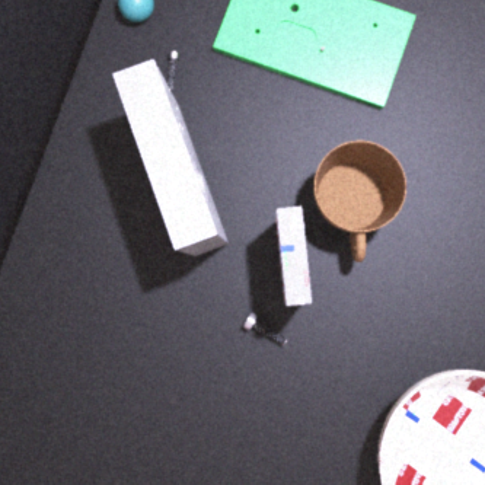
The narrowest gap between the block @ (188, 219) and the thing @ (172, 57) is 1.4 centimetres.
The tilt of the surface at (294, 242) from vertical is 90 deg.
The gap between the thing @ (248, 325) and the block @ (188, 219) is 8.0 centimetres.
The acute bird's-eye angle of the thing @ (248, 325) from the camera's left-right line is 30 deg.
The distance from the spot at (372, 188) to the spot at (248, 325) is 20.5 centimetres.
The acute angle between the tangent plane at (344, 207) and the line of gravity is 90 deg.
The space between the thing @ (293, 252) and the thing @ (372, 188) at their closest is 2.0 centimetres.
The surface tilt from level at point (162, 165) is 0 deg.
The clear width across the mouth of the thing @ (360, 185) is 9.0 centimetres.
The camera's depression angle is 86 deg.
